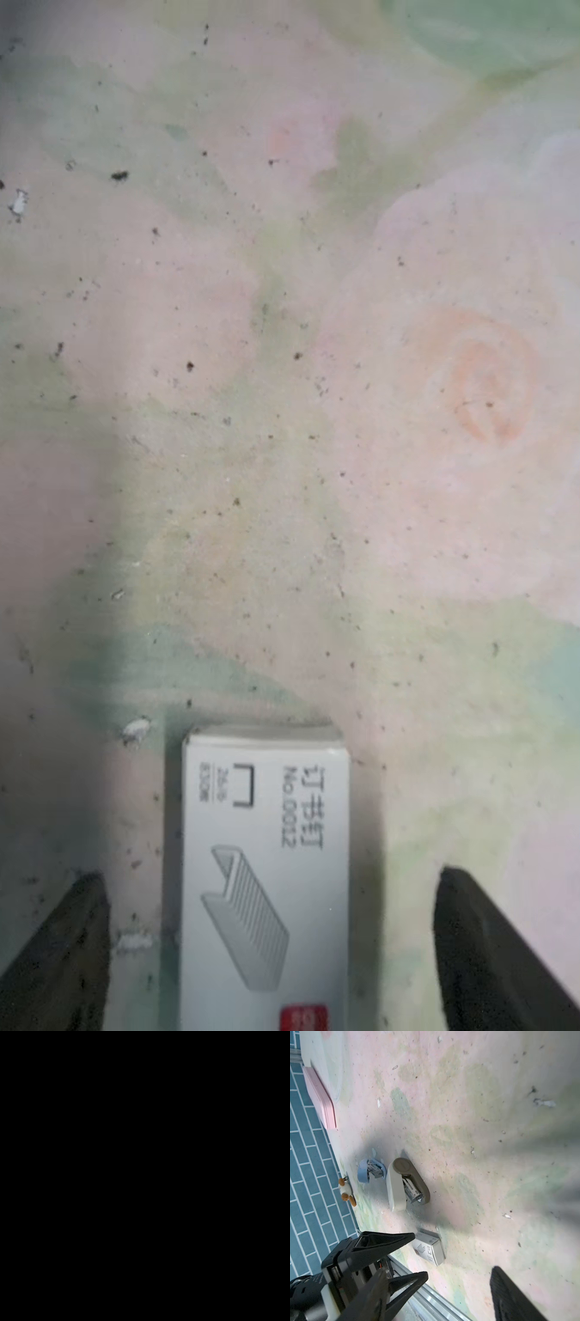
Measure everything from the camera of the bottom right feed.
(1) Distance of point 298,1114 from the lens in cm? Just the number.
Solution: 69.6
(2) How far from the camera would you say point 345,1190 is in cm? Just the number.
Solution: 59.5
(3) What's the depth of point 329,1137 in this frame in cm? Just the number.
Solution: 69.5
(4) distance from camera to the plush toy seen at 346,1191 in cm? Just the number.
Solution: 59.7
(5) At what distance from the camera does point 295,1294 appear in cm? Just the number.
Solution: 17.3
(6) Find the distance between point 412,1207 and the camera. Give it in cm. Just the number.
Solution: 26.1
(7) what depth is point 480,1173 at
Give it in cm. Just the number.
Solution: 14.1
